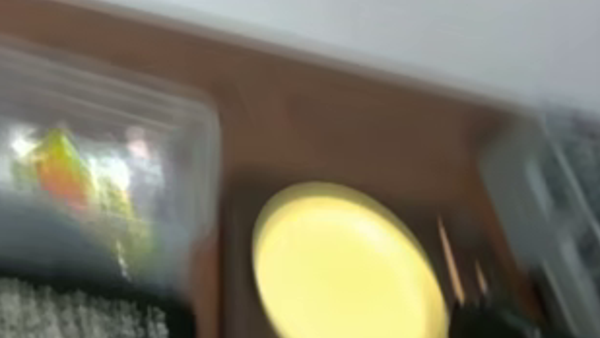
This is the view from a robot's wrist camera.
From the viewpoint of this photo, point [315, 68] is 0.80 meters away.
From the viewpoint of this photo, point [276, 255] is 0.59 meters away.
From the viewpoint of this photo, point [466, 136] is 0.84 meters away.
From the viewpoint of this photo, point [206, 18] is 0.75 meters away.
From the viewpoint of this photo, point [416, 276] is 0.64 meters away.
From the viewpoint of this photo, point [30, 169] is 0.49 meters away.
